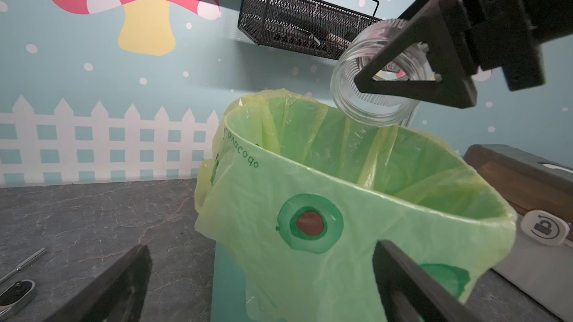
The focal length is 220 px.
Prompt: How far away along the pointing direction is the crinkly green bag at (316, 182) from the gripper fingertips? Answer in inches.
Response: 1.7 inches.

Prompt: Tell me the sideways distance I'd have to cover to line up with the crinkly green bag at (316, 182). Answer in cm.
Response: Right 3.4 centimeters.

